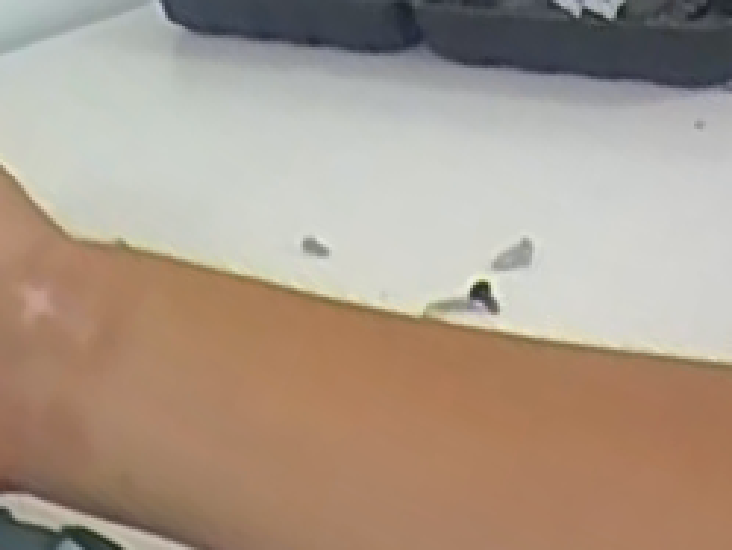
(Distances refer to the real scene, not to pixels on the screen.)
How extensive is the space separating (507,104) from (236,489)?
13.99 inches

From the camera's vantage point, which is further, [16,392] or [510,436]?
[16,392]

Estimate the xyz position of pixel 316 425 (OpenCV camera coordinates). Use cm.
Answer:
(-1.0, 3.1, 35.0)

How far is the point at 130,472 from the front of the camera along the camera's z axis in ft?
1.214

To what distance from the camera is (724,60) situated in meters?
0.654

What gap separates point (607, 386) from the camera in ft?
1.155

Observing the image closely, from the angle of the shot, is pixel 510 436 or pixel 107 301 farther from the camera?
pixel 107 301

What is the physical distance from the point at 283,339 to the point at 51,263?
0.058 metres

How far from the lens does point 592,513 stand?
326 millimetres

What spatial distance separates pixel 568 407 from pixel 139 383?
3.68 inches

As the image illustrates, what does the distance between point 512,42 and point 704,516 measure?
0.403 m

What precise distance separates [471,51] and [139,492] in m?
0.393

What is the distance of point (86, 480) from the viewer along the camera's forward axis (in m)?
0.377

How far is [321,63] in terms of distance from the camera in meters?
0.757

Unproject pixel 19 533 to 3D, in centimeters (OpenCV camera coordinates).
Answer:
(-8.4, 6.3, 41.9)

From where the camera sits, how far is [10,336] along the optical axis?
379mm

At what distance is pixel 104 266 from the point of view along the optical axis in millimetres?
385

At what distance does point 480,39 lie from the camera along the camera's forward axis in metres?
0.713

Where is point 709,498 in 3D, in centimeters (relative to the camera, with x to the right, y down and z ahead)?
(6.6, 4.3, 31.8)

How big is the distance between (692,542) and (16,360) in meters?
0.154
